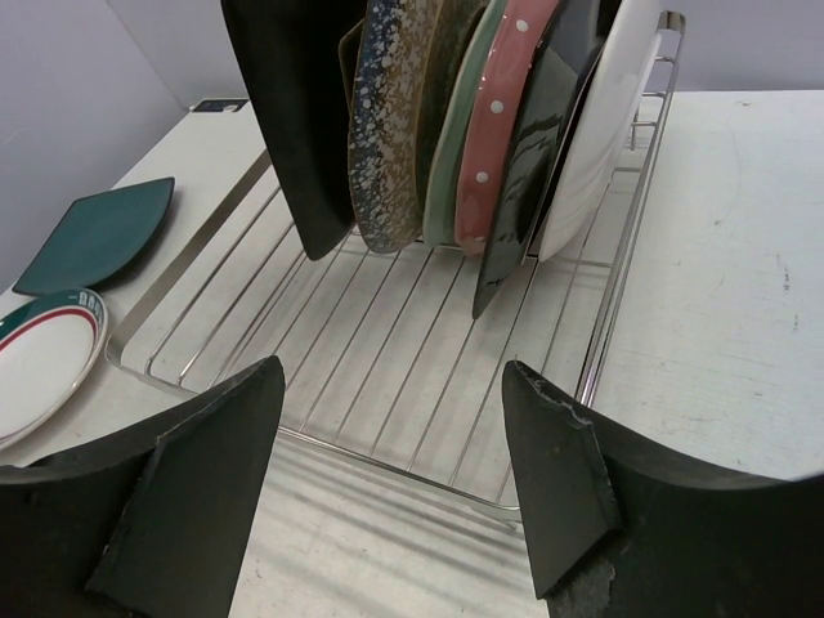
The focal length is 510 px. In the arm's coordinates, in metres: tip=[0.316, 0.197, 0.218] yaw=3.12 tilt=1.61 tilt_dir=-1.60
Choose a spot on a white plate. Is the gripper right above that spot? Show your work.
White plate: pixel (634, 41)
Spot straight below the gripper: (500, 560)
Offset right in the picture: about 0.118 m
Offset up in the picture: about 0.183 m
Picture right, in the arm's axes = (cos(yaw), sin(yaw)) = (cos(3.12), sin(3.12)) = (-1.000, 0.022)
Picture up, in the arm's axes = (-sin(yaw), cos(yaw)) = (-0.022, -1.000)
Move = offset right * picture right + offset up * picture up = 0.118 * (-1.000, 0.022) + 0.183 * (-0.022, -1.000) = (-0.122, -0.180) m
Target = tip + move = (0.316, 0.197) + (-0.122, -0.180) = (0.194, 0.017) m
Length of the move = sqrt((-0.122)^2 + (-0.180)^2) = 0.217 m
Lined up (within 0.02 m)? 0.217 >= 0.02, so no
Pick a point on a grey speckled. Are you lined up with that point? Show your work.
Grey speckled: pixel (399, 26)
Spot straight below the gripper: (500, 560)
Offset right in the picture: about 0.009 m (measured parallel to the ground, though from here the point appears left of the landing spot)
Offset up in the picture: about 0.175 m
Picture right, in the arm's axes = (cos(yaw), sin(yaw)) = (cos(3.12), sin(3.12)) = (-1.000, 0.022)
Picture up, in the arm's axes = (-sin(yaw), cos(yaw)) = (-0.022, -1.000)
Move = offset right * picture right + offset up * picture up = 0.009 * (-1.000, 0.022) + 0.175 * (-0.022, -1.000) = (-0.013, -0.175) m
Target = tip + move = (0.316, 0.197) + (-0.013, -0.175) = (0.303, 0.022) m
Length of the move = sqrt((-0.013)^2 + (-0.175)^2) = 0.175 m
Lined up (within 0.02 m)? 0.175 >= 0.02, so no
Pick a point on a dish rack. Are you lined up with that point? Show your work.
Dish rack: pixel (393, 372)
Spot straight below the gripper: (500, 560)
Offset right in the picture: about -0.068 m
Offset up in the picture: about 0.141 m
Picture right, in the arm's axes = (cos(yaw), sin(yaw)) = (cos(3.12), sin(3.12)) = (-1.000, 0.022)
Picture up, in the arm's axes = (-sin(yaw), cos(yaw)) = (-0.022, -1.000)
Move = offset right * picture right + offset up * picture up = -0.068 * (-1.000, 0.022) + 0.141 * (-0.022, -1.000) = (0.065, -0.142) m
Target = tip + move = (0.316, 0.197) + (0.065, -0.142) = (0.381, 0.055) m
Length of the move = sqrt(0.065^2 + (-0.142)^2) = 0.156 m
Lined up (within 0.02 m)? 0.156 >= 0.02, so no
